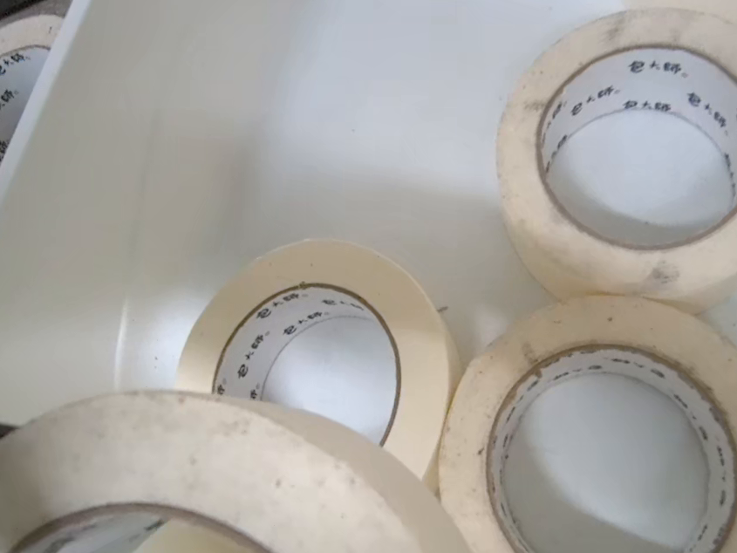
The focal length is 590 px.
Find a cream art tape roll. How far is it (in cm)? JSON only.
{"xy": [676, 63], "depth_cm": 23.3}
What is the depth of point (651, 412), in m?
0.232
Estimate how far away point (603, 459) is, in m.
0.233
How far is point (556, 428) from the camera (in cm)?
24.0
